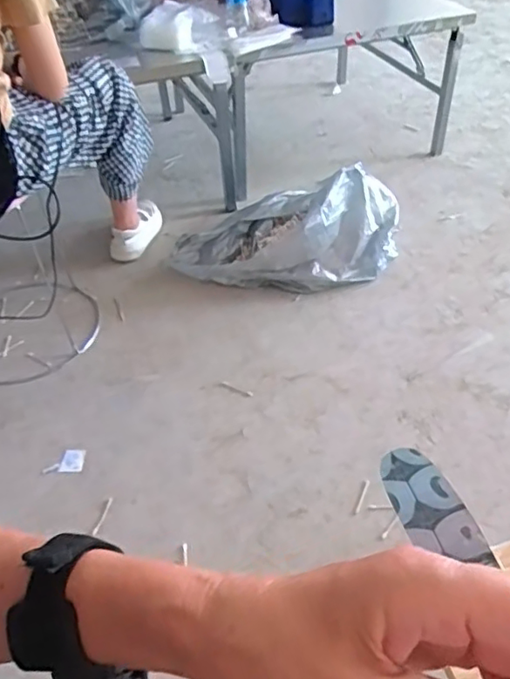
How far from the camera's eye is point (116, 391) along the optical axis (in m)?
1.305

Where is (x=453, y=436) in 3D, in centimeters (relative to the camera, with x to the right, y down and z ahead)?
(40.3, 19.6, 117.3)

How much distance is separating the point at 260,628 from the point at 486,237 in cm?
164.6

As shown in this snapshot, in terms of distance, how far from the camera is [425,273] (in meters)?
1.538

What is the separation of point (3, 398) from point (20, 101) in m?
0.628

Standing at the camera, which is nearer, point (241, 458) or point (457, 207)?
point (241, 458)

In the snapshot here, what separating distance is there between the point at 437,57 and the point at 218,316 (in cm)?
159.6

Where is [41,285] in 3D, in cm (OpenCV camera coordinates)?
(-56.8, -14.5, 157.0)

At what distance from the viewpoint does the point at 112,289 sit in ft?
5.036

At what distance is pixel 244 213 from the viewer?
1604mm

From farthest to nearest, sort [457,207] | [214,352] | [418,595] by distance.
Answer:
[457,207] > [214,352] > [418,595]

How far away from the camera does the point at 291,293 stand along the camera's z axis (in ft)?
4.943

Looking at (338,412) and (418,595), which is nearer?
(418,595)

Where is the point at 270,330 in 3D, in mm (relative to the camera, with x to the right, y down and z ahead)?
(39, -22, 1425)

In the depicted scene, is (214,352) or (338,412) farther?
(214,352)

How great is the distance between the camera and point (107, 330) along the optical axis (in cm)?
143.9

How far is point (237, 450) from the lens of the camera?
1.181 meters

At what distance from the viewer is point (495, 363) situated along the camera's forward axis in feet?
4.253

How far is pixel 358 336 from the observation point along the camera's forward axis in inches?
54.05

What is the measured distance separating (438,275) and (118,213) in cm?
86.7

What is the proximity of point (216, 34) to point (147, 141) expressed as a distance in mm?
334

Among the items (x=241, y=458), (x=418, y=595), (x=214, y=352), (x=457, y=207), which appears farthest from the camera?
(x=457, y=207)

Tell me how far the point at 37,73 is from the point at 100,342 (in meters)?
0.599
